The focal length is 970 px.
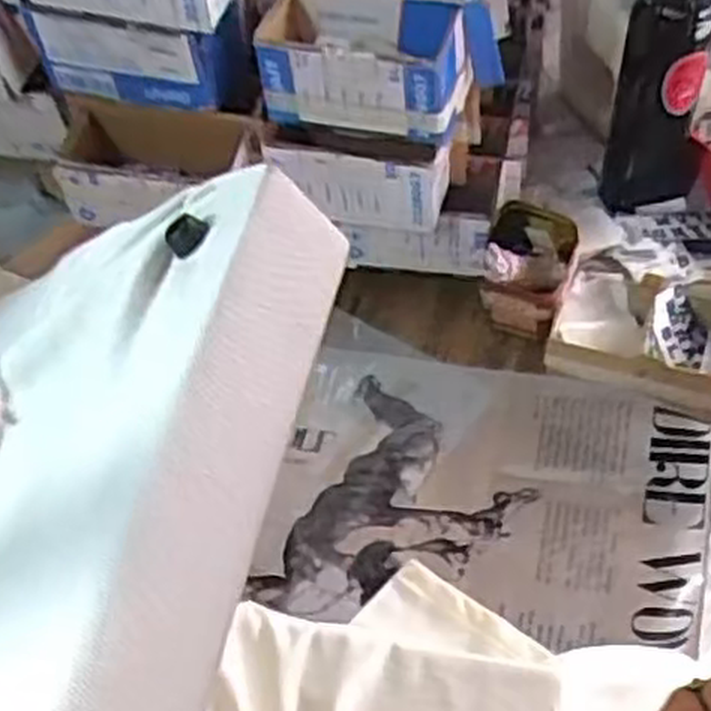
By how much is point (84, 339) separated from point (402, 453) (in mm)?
572

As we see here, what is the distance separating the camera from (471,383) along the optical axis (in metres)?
0.923

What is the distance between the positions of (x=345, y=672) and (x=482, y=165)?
562mm

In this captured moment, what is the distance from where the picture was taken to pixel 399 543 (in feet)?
2.707

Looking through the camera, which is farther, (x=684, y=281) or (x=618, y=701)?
(x=684, y=281)

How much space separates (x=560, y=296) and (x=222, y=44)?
0.358 metres

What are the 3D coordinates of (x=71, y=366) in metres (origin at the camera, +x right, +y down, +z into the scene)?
(-0.089, 0.006, 0.331)

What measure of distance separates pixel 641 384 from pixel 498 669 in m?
0.349

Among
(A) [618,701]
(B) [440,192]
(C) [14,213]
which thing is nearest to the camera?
(A) [618,701]

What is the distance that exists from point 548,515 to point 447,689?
261 mm

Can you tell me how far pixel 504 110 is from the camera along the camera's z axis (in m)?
1.049

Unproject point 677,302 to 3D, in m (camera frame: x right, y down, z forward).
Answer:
(0.304, -0.050, 0.901)

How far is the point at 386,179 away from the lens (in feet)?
2.858

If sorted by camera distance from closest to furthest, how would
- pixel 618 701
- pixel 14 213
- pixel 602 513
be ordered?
pixel 618 701 → pixel 602 513 → pixel 14 213

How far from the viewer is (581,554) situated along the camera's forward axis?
0.801 meters

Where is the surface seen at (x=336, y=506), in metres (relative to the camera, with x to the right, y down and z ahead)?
(-0.015, 0.134, 0.855)

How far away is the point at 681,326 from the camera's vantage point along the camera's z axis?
2.952 feet

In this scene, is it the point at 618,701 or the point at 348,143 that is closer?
the point at 618,701

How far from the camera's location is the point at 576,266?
0.934 m

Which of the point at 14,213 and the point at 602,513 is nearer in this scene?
the point at 602,513

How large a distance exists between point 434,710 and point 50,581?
0.385 m

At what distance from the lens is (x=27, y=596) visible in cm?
27.3

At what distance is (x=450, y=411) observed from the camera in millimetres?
910
